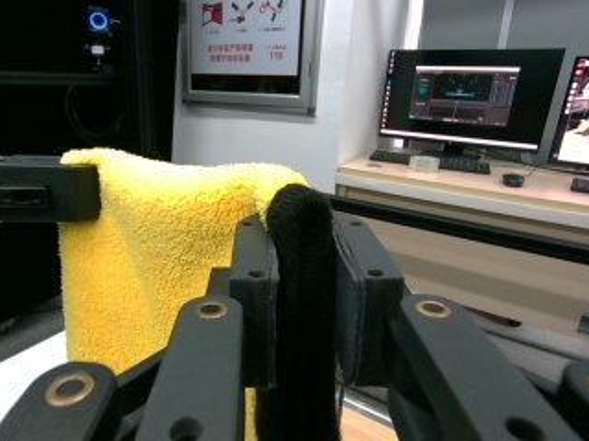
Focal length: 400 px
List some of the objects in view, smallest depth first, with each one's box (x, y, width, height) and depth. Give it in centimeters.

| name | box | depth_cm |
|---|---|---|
| black computer mouse | [502, 173, 23, 14] | 128.1 |
| small clear box | [409, 154, 31, 19] | 143.7 |
| framed wall poster | [180, 0, 144, 114] | 151.2 |
| black keyboard | [368, 151, 122, 24] | 151.5 |
| black computer monitor | [379, 50, 186, 104] | 158.3 |

